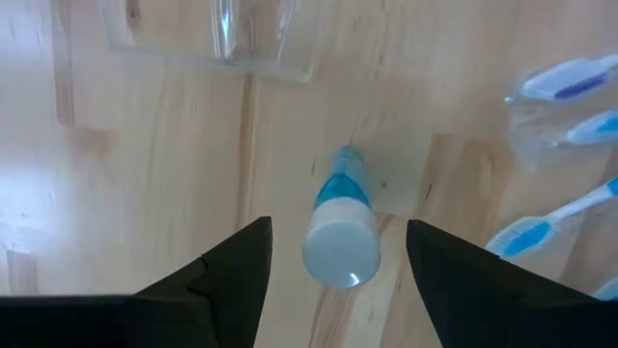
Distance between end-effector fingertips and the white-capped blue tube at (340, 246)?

0.5 in

